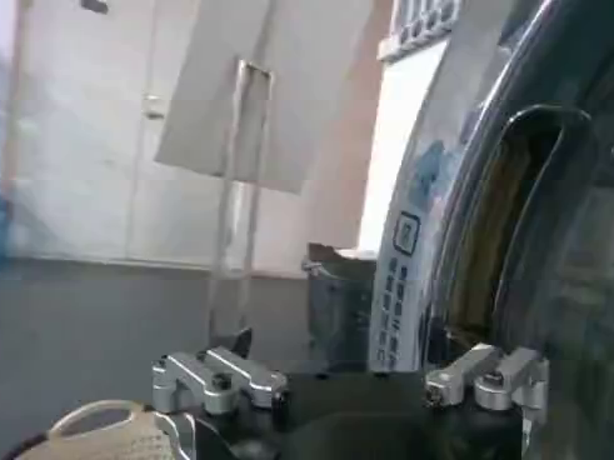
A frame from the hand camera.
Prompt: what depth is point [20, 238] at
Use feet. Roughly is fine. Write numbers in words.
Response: nine feet

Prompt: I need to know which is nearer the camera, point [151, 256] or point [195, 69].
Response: point [195, 69]

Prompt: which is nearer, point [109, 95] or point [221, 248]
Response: point [221, 248]

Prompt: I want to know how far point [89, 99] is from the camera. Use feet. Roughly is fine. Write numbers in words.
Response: ten feet

